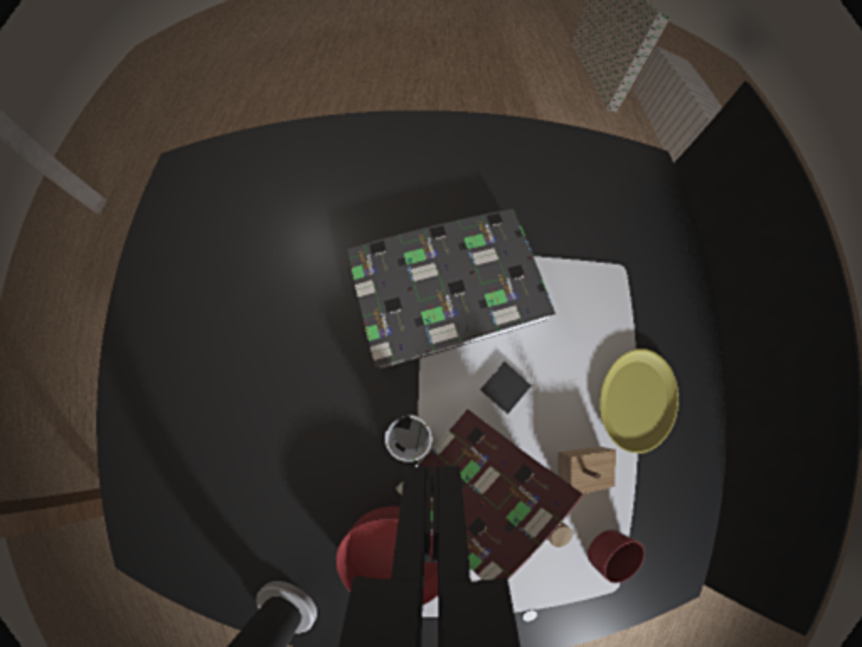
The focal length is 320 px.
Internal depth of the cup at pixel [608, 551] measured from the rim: 53 mm
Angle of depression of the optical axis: 77°
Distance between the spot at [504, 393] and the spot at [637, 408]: 207 mm
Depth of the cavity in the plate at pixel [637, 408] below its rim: 11 mm
